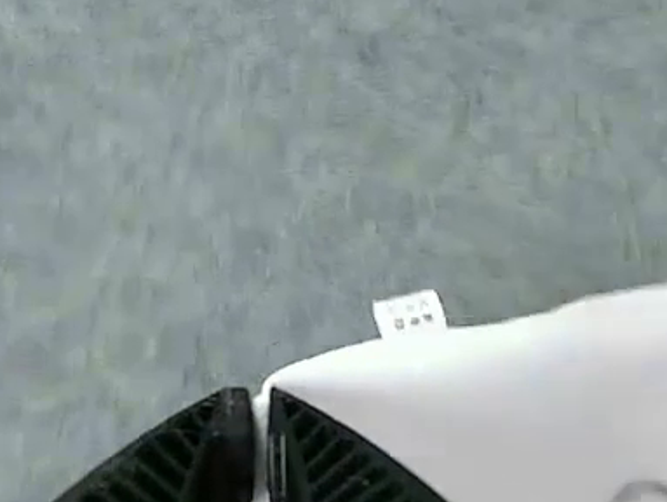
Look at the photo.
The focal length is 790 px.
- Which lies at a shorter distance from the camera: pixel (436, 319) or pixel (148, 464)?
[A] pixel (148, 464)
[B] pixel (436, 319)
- [A]
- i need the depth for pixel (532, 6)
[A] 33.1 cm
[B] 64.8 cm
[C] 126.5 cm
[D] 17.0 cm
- [A]
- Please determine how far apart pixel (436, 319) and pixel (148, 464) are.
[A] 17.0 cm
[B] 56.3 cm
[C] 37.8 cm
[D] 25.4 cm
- [A]
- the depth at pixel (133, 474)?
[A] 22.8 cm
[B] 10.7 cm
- [B]
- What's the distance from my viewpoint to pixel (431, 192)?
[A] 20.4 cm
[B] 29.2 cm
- [B]
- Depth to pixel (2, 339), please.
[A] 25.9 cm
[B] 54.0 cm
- [A]
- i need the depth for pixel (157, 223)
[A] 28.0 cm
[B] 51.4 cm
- [A]
